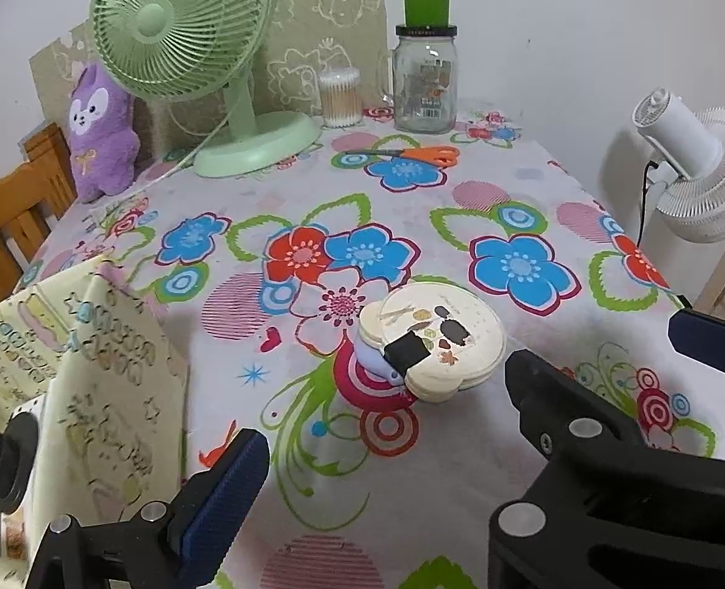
Nearer to camera: the spot at pixel (424,182), or the spot at pixel (449,493)? Reply in plain English. Comparing the spot at pixel (424,182) and the spot at pixel (449,493), the smaller distance from the camera belongs to the spot at pixel (449,493).
The spot at pixel (545,219) is how far from the camera, in centimetres? Reply in plain English. In this image, the depth of the spot at pixel (545,219) is roughly 29.2 centimetres.
When you look at this picture and think about how far things are from the camera, which would you say is nearer, the spot at pixel (713,336) or the spot at pixel (357,124)? Reply in plain English. The spot at pixel (713,336) and the spot at pixel (357,124) differ in depth, and the closer of them is the spot at pixel (713,336).
How far into the scene is the spot at pixel (335,272), counting from the camera, in centimetres? Reply in plain English. The z-distance from the camera to the spot at pixel (335,272) is 26.7 centimetres.
How far does the camera sit from the spot at pixel (211,74), in centimetres? Reply in plain English. The spot at pixel (211,74) lies at roughly 31.3 centimetres from the camera.
How far do you reckon the spot at pixel (424,182) is from the spot at pixel (545,219), in centimetres? Reply in plain English. The straight-line distance between the spot at pixel (424,182) and the spot at pixel (545,219) is 11.8 centimetres.
